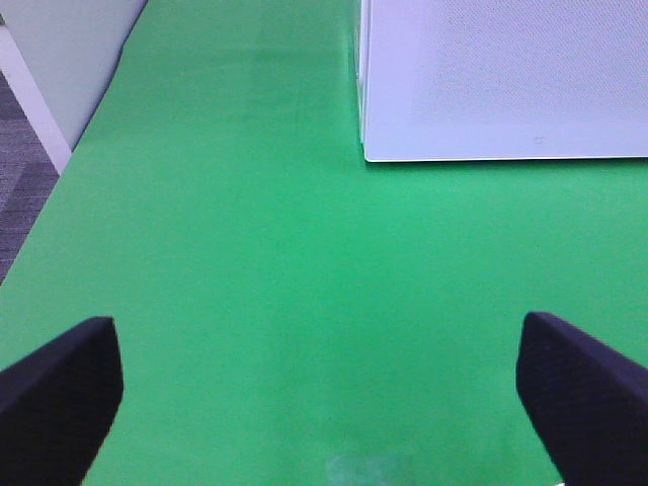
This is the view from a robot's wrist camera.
### What's the 3D distance the point at (331, 444) to the point at (144, 141) in cm?
~40.8 centimeters.

### What's the 3D distance the point at (556, 418) to the point at (225, 137) in cm?
~52.1 centimeters.

### What's the 3D distance the point at (95, 234) to the point at (325, 369) in cm?
~26.8 centimeters.

### How far away from the viewer does the point at (331, 444) sit in cm?
~33.8 centimeters.

### i need the depth for the point at (95, 234)
Measure in cm.
~48.8 centimeters.

